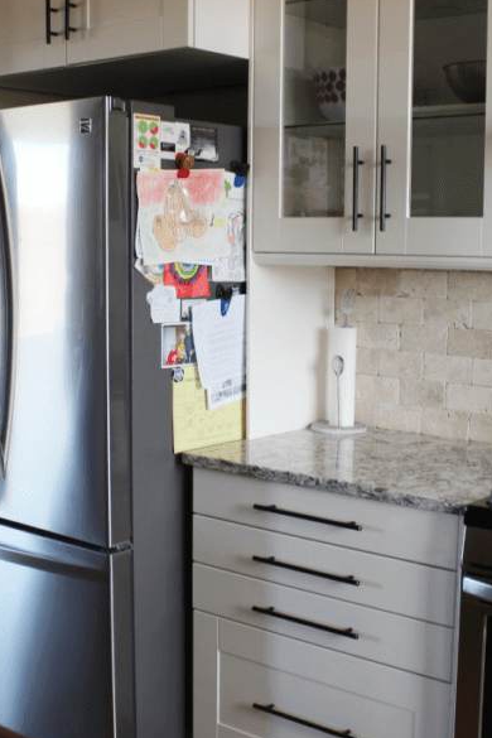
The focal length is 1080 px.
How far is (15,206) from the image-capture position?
2.77m

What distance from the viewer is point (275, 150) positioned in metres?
2.82

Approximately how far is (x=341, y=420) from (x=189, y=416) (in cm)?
50

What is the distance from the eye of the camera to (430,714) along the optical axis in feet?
7.70

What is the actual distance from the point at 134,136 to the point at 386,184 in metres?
0.62

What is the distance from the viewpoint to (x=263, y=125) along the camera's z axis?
9.31ft

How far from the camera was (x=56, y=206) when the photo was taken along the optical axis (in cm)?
267

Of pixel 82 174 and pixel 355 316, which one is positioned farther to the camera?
pixel 355 316

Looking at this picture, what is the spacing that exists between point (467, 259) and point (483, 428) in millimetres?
608

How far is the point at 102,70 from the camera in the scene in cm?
313

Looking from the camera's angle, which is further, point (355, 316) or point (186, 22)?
point (355, 316)

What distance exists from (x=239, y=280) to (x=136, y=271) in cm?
37

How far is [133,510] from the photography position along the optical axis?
106 inches

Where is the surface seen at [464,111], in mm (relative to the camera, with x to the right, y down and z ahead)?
(507, -595, 2502)

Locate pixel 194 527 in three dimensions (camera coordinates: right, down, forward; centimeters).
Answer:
(-13, 41, 280)

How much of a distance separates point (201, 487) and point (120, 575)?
303mm

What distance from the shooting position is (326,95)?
2.73m

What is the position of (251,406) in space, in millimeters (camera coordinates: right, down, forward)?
(16, 104, 2959)

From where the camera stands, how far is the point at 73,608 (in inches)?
108

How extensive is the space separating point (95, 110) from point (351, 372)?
3.39ft
